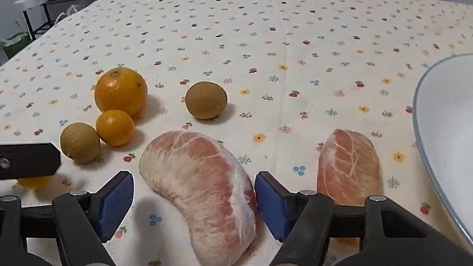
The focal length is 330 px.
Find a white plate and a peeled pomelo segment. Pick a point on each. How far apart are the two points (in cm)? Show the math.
White plate: pixel (471, 106), depth ≈ 16.1 cm
Peeled pomelo segment: pixel (187, 167), depth ≈ 16.5 cm
Difference in the image plane ≈ 19.6 cm
Depth difference = 16.5 - 16.1 = 0.4 cm
Total distance = sqrt(difference in the image plane^2 + depth difference^2) = sqrt(19.6^2 + 0.4^2) = 19.6 cm
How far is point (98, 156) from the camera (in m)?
0.205
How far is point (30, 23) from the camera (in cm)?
194.8
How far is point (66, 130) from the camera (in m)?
0.195
